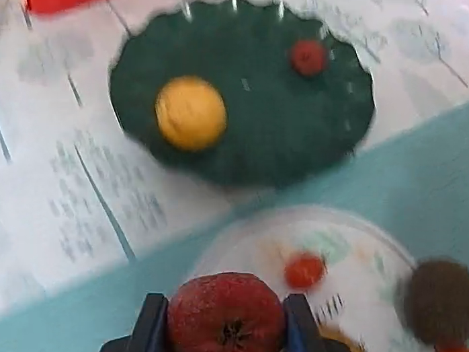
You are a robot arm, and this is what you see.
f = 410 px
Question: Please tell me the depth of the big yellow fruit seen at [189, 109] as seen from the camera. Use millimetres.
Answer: 300 millimetres

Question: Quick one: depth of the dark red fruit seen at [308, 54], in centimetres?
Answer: 36.9 centimetres

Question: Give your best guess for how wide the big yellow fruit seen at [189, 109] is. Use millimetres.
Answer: 53 millimetres

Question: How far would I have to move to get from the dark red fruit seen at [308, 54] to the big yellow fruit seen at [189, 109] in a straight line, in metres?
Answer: 0.146 metres

